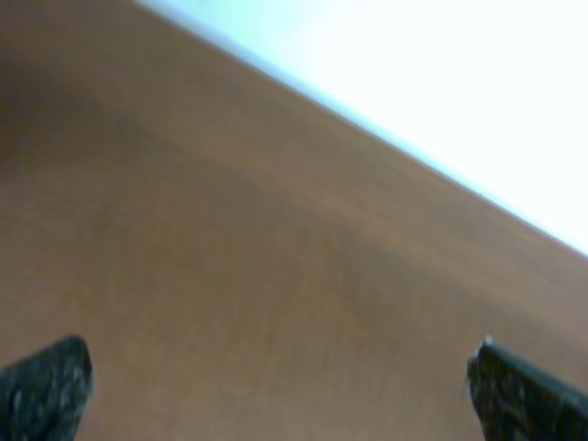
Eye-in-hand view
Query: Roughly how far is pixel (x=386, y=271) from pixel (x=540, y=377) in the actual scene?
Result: around 32.0 centimetres
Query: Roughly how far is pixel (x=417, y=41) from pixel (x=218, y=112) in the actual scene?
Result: around 20.8 centimetres
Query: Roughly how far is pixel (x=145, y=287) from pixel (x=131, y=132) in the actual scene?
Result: around 14.4 centimetres
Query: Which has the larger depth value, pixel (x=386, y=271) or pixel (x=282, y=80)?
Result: pixel (x=282, y=80)
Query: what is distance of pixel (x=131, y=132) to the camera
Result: around 35.3 centimetres
